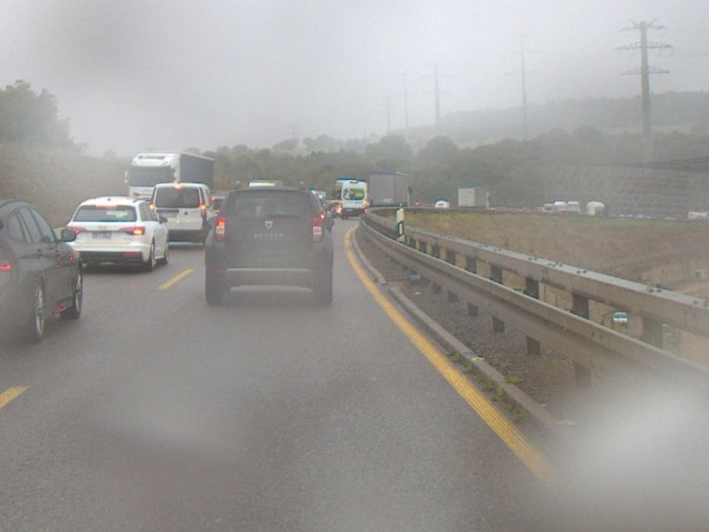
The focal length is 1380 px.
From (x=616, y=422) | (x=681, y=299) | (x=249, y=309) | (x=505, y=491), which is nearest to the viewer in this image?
(x=505, y=491)

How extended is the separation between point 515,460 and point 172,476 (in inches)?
77.4

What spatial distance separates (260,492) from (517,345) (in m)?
6.40

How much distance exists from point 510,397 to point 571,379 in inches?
26.5

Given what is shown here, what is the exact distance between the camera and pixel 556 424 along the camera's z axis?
9.08m

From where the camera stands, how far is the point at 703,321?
770 cm

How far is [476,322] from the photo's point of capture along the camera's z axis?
15.7 m

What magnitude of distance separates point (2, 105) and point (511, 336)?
5522mm

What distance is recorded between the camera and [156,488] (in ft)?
23.6

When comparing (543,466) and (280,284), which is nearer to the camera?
(543,466)

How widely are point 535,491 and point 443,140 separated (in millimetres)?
17312

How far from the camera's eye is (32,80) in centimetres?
1265

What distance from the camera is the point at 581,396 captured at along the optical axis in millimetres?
10288

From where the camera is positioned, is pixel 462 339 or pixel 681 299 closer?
pixel 681 299

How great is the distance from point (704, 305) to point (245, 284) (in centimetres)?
1152

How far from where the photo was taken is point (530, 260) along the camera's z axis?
12693 mm

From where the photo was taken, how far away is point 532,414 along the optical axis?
9.61 meters

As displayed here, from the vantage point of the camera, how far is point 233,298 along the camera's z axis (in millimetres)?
20238

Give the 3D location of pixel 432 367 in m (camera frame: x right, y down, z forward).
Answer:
(0.70, 0.86, 12.52)

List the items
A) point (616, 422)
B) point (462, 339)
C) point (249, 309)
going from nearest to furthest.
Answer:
point (616, 422) < point (462, 339) < point (249, 309)

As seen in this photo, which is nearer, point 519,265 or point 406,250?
point 519,265

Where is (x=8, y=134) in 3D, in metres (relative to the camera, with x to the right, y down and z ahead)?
(-3.19, -1.15, 12.55)

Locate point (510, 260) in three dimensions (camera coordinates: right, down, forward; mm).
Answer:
(1508, -49, 13480)
